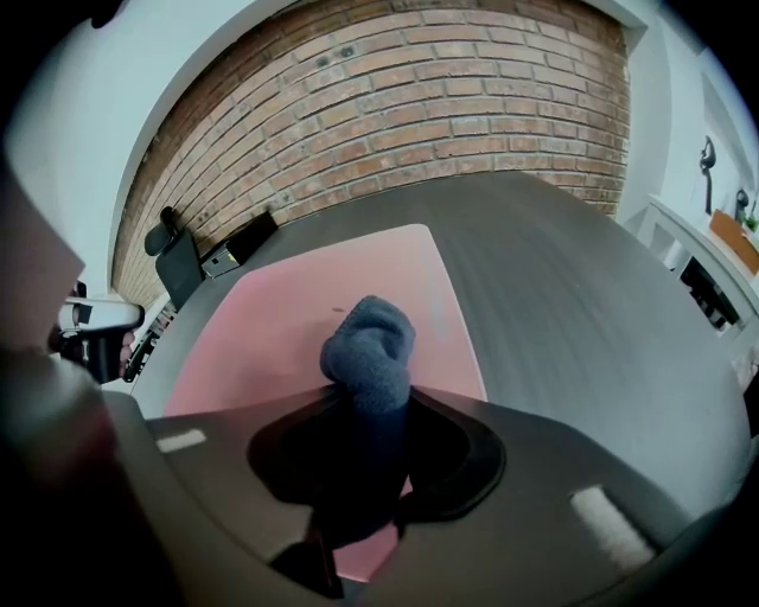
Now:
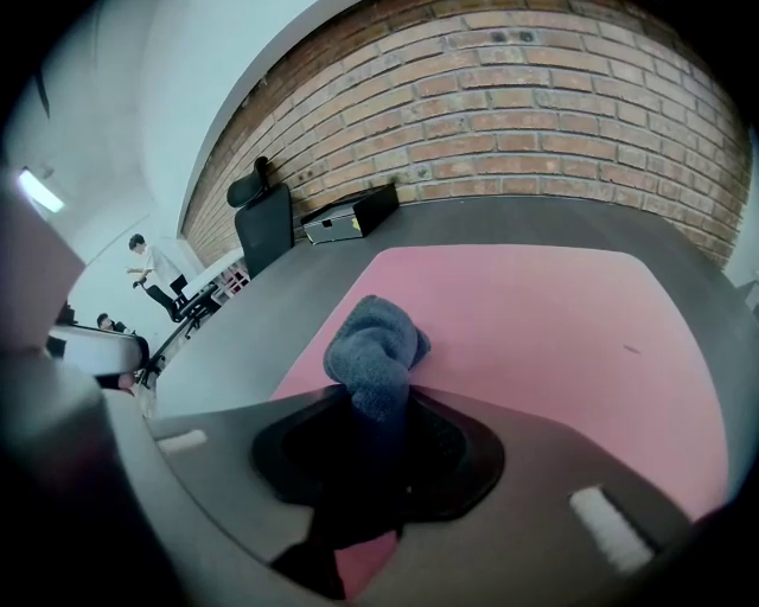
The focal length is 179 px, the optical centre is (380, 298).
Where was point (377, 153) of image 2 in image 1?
[249, 189]
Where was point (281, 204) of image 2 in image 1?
[188, 247]
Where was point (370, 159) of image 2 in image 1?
[246, 195]
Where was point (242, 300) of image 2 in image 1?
[167, 336]
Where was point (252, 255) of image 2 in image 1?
[176, 297]
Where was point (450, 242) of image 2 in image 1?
[280, 259]
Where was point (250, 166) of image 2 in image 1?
[158, 216]
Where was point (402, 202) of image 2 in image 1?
[279, 224]
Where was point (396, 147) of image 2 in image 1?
[261, 181]
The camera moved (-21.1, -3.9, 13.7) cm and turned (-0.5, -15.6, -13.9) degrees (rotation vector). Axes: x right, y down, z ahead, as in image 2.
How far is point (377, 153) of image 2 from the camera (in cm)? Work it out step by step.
Same point in image 1: (249, 189)
Lens distortion: too large to triangulate
Estimated depth: about 47.8 cm
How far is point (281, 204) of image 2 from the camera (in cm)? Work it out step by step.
Same point in image 1: (188, 247)
Lens distortion: too large to triangulate
Estimated depth: about 62.5 cm
